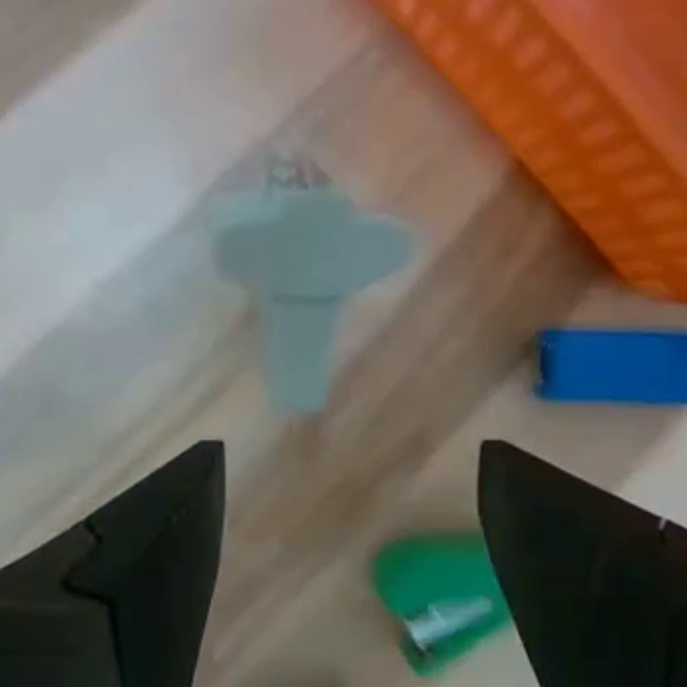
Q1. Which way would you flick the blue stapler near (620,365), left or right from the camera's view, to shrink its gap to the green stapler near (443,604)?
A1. left

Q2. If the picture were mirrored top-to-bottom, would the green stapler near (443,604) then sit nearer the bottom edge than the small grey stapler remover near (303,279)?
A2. no

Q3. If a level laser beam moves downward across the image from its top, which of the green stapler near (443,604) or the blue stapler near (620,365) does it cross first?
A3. the blue stapler

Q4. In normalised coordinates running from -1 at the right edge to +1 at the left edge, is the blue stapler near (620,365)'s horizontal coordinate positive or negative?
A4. negative

